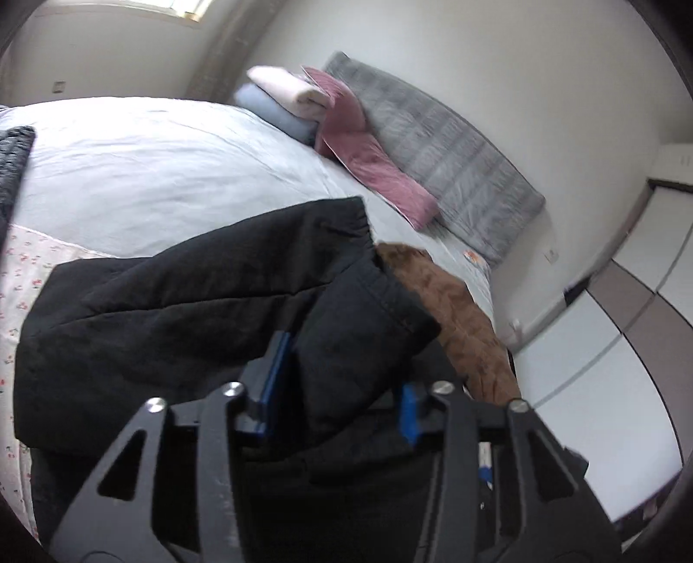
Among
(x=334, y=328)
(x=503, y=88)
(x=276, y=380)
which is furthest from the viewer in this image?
(x=503, y=88)

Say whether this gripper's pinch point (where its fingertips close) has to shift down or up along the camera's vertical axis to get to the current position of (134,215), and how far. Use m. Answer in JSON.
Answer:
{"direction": "up", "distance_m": 0.135}

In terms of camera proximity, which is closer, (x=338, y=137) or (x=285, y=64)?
(x=338, y=137)

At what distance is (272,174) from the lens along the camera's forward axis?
31.07 inches

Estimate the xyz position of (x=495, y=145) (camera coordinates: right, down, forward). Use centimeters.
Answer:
(101.6, -82.0, 134.6)

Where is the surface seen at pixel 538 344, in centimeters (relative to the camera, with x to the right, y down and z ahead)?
(141.6, 50.0, 143.2)

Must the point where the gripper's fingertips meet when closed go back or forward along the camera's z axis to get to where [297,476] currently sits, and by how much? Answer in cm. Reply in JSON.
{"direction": "forward", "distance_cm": 7.6}

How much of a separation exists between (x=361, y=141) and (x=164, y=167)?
110.6cm

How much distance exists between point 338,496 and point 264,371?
23.3 cm

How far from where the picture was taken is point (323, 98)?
3.804ft

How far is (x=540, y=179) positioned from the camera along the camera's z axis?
4.216 feet

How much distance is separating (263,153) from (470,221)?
3.976 ft

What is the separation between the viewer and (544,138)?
1178 millimetres

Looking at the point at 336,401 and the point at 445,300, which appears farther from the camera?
the point at 445,300

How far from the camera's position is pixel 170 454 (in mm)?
54

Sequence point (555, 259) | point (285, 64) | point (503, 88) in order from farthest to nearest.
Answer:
point (285, 64) > point (555, 259) > point (503, 88)

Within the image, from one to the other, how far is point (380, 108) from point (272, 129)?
2.410 feet

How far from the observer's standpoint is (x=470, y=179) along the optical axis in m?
1.41

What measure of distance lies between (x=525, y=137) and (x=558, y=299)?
1.16 metres

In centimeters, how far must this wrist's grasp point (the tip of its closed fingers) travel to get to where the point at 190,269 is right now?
10.4

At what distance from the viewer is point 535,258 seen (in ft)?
4.77

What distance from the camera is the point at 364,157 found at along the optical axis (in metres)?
1.30

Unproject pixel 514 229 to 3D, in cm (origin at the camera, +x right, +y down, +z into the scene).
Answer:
(110.1, -27.2, 137.3)

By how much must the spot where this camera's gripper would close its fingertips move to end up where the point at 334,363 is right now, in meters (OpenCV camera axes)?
(-0.001, 0.002, -0.025)

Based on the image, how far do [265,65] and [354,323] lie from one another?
2.49 m

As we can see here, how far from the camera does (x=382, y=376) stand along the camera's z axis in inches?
3.81
